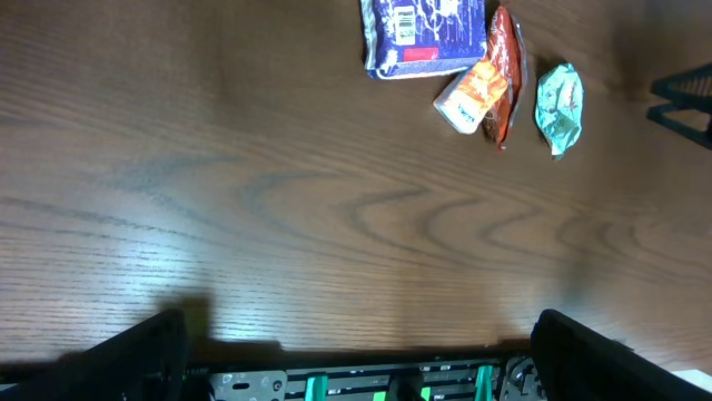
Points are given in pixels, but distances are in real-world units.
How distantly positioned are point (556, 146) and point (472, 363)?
0.32 m

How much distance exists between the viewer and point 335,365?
41.4cm

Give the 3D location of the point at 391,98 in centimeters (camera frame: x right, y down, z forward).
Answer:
(3.7, -11.4, 40.2)

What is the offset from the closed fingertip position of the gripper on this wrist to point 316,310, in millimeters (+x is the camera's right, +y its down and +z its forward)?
(-45, 86, 301)

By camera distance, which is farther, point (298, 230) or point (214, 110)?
point (298, 230)

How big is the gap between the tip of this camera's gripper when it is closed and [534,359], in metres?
0.05

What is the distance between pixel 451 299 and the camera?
18.61 inches

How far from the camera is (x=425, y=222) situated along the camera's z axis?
1.448ft

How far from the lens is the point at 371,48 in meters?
0.36

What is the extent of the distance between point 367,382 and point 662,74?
0.68 meters

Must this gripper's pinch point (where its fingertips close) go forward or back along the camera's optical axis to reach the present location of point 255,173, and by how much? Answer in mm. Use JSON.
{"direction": "forward", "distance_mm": 257}

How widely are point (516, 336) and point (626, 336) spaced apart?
0.28 metres

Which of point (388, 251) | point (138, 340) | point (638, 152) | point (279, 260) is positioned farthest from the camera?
point (638, 152)

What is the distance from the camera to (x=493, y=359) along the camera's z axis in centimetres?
49.4

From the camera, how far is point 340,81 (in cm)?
37.6

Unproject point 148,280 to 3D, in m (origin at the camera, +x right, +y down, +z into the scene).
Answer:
(-0.190, 0.071, 0.326)

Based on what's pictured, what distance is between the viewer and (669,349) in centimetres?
71.5

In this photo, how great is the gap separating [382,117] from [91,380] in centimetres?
36.7

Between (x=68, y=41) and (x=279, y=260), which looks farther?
(x=279, y=260)

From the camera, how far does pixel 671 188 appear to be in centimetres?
65.4

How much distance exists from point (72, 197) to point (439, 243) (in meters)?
0.38

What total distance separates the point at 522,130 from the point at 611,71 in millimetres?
205

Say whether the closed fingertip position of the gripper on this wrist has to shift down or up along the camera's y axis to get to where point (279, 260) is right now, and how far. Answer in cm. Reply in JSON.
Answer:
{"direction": "down", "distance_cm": 2.7}

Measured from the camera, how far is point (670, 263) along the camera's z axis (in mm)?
683

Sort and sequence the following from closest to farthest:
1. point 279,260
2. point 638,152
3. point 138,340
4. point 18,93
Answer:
point 138,340 < point 18,93 < point 279,260 < point 638,152

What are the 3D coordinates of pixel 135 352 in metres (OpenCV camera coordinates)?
(-0.046, 0.031, 0.074)

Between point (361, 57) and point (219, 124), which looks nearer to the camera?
point (219, 124)
